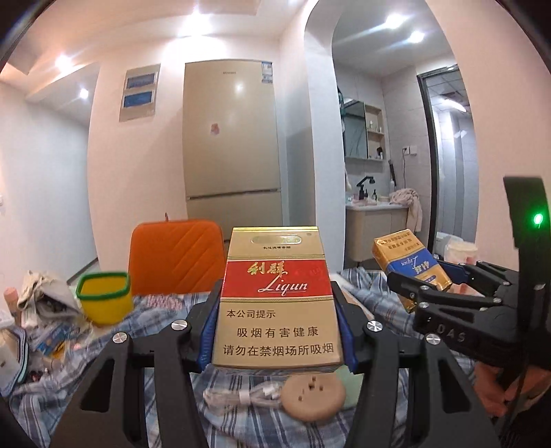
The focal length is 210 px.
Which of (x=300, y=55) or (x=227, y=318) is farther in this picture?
(x=300, y=55)

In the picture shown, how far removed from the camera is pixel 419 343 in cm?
6.2

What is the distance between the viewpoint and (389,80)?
5.465 ft

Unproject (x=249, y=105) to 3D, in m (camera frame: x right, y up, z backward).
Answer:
(-0.139, 0.683, -1.019)

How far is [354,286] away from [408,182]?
71.99 inches

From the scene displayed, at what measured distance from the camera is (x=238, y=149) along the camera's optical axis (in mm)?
1051

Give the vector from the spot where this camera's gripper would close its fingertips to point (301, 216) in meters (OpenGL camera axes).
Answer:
(0.202, 0.130, -1.418)

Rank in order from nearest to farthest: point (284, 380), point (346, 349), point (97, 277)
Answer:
point (346, 349), point (284, 380), point (97, 277)

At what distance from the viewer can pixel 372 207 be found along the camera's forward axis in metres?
1.458

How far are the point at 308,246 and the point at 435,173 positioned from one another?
82.38 inches

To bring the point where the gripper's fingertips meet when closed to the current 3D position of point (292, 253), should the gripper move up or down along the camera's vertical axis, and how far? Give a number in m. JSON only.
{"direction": "up", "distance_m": 0.022}

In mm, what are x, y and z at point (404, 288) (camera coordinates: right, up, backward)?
(109, -49, -148)

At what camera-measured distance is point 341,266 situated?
58.54 inches

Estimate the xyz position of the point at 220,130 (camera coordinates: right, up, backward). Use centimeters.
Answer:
(-28.3, 52.3, -100.2)

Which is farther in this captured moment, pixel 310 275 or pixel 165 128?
pixel 165 128

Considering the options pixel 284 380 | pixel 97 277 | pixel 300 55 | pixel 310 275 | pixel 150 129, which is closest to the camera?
pixel 310 275

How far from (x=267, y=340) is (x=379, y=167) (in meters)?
2.274

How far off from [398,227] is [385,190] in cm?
57.3

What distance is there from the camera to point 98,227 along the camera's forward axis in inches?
50.44

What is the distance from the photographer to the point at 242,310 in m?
0.088

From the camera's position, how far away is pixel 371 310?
365 millimetres

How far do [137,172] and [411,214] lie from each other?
7.462 feet

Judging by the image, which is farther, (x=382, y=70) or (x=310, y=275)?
(x=382, y=70)

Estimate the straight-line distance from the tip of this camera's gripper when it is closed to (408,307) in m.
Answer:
0.127

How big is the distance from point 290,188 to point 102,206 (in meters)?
1.566

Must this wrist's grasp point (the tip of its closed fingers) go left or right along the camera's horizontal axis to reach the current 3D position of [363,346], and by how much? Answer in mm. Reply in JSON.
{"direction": "right", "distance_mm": 34}

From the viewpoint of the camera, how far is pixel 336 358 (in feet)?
0.230
